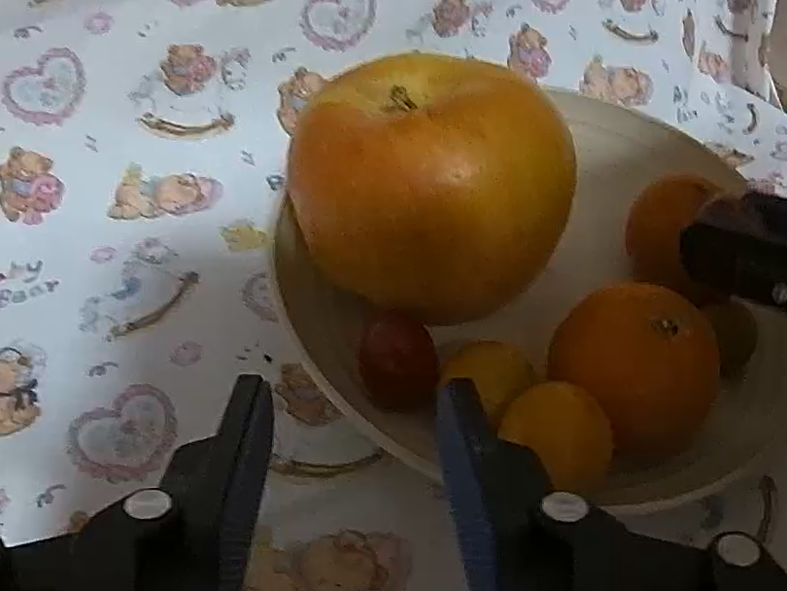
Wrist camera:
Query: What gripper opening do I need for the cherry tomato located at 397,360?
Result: About 0.8 in.
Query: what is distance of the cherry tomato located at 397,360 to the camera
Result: About 6.1 in.
